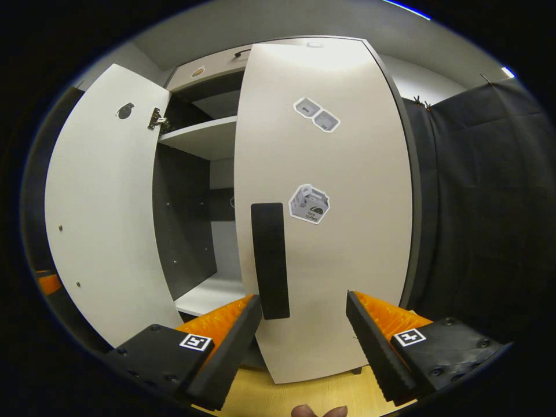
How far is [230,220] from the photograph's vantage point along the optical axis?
0.649m

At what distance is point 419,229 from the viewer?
229 mm

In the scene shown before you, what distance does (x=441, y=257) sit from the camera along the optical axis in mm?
750

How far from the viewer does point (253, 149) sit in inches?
9.63

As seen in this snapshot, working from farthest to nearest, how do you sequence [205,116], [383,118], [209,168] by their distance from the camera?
[209,168] → [205,116] → [383,118]

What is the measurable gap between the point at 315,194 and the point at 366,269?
147mm

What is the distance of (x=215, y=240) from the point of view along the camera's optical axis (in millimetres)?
645

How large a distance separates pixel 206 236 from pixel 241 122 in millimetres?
472

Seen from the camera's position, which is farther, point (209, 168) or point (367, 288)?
point (209, 168)

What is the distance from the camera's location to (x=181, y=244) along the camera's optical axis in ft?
1.472

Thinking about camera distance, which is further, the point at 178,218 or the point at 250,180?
the point at 178,218

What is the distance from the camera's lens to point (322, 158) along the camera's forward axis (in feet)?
0.784

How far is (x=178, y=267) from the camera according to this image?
0.415 meters

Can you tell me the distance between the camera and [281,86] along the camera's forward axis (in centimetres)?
24.0

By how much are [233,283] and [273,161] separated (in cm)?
46.7

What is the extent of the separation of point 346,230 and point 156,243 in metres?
0.386

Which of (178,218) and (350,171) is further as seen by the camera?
(178,218)

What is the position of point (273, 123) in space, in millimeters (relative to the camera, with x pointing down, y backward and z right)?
(-138, -242, -9)

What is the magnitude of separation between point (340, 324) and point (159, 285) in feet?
1.240

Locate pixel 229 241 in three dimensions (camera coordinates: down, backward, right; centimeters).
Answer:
(13.5, -64.9, -17.9)

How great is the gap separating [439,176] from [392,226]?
1025 millimetres

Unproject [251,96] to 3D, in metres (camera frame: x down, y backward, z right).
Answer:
(-0.201, -0.243, -0.048)

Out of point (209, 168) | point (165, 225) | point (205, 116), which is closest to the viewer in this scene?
point (165, 225)
